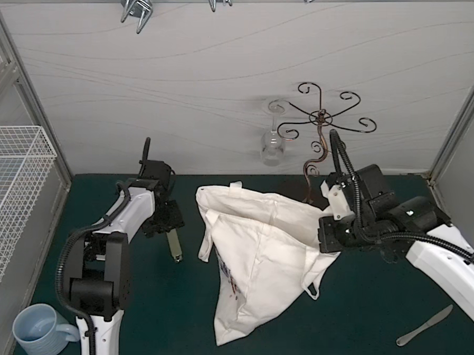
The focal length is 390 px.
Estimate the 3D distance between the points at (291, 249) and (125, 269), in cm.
31.9
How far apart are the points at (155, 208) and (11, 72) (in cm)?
53.8
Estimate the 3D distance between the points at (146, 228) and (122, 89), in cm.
38.0
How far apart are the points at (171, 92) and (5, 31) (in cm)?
40.3
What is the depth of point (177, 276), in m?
1.03
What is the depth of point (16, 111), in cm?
100.3
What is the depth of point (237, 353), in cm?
88.8
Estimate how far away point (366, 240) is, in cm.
62.3
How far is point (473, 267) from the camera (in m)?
0.48
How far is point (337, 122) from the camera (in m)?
0.92
